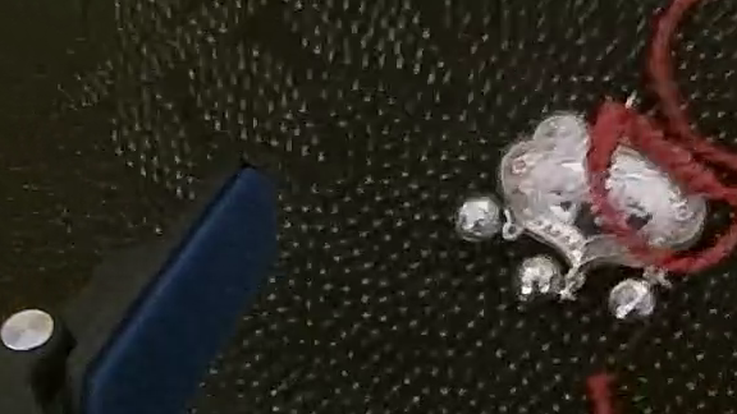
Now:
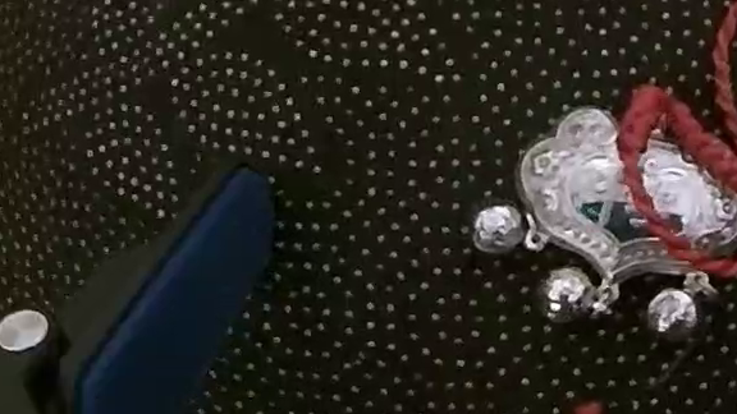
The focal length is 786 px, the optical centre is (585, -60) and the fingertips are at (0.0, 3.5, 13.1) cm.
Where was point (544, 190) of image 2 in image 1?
[520, 187]
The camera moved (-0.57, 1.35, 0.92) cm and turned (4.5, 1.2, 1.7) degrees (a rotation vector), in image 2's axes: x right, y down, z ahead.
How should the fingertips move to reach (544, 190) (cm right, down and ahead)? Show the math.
In image 1: (520, 187)
Lens distortion: small
With the camera's turn undone = (520, 187) rotated by (-4.5, -1.2, -1.7) degrees = (510, 259)
Parallax in y = 259 - 190 = 69 px
Pixels from centre = 259 - (-60) = 319 px
Depth = (focal length * move down - pixels from centre * move ahead) / parallax = (786 * 1.35 - 319 * 0.92) / 69 = (1061.1 - 293.48) / 69 = 767.62 / 69 = 11.1 cm
Right of the camera ≈ -0.6 cm
Down from the camera ≈ 3.7 cm
Offset = (right, down, depth) - fingertips = (-0.6, 3.7, 11.1) - (0.0, 3.5, 13.1) = (-0.6, 0.2, -2.0) cm
Between the fingers? yes
